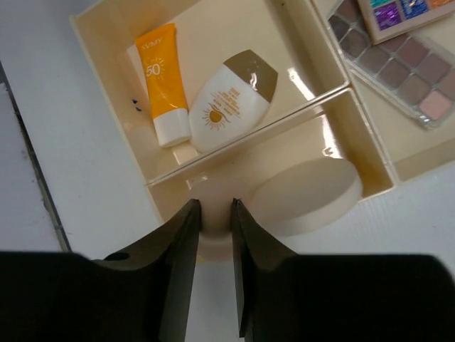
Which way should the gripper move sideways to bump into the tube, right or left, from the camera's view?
Left
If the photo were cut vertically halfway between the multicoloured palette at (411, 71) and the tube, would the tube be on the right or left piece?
Left
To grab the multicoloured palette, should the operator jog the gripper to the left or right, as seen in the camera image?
Right
